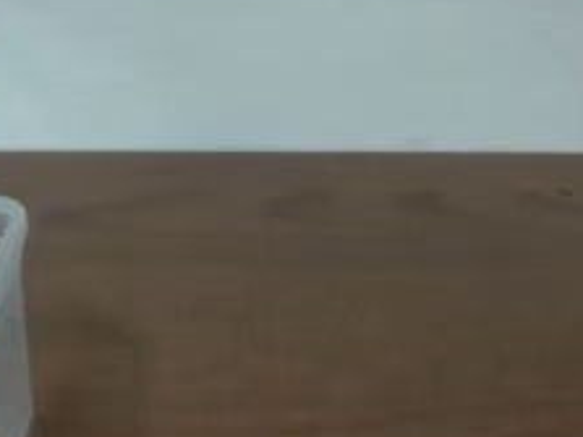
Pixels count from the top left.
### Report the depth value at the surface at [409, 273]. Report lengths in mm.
approximately 476 mm

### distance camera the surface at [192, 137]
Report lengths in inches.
approximately 23.9 in

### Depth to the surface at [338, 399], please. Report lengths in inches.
approximately 14.9 in

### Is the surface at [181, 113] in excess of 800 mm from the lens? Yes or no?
no

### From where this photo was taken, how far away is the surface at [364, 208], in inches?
approximately 21.6 in

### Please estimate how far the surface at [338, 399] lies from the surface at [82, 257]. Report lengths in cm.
approximately 18.8 cm

